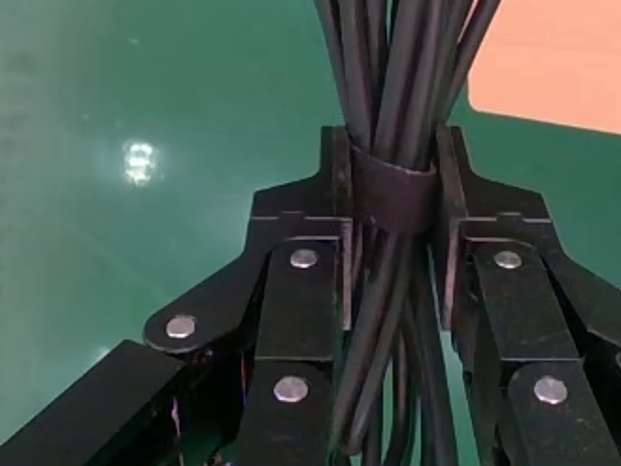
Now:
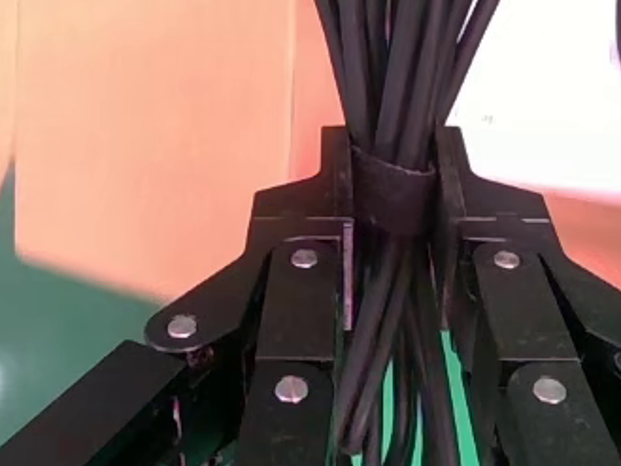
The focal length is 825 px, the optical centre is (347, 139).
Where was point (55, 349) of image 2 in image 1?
hidden
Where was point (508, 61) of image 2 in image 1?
out of view
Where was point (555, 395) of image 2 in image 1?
on the gripper
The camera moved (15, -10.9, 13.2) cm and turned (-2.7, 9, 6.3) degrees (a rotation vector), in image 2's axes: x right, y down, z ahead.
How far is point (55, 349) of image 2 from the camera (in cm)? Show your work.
In image 1: hidden, so can't triangulate
Depth ~ 45.4 cm
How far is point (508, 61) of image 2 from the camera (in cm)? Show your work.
In image 1: out of view, so can't triangulate
Depth ~ 27.9 cm
